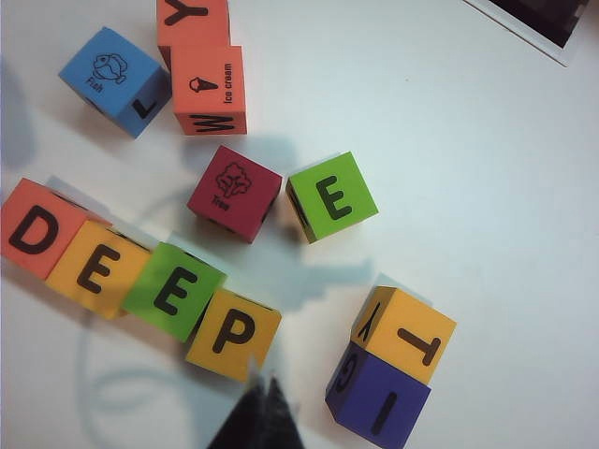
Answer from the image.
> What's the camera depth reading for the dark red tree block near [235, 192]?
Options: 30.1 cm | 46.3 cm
30.1 cm
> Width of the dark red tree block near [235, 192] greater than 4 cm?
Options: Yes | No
Yes
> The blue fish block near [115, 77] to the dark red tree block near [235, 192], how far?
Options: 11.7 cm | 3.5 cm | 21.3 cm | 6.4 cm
11.7 cm
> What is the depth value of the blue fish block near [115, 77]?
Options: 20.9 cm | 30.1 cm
30.1 cm
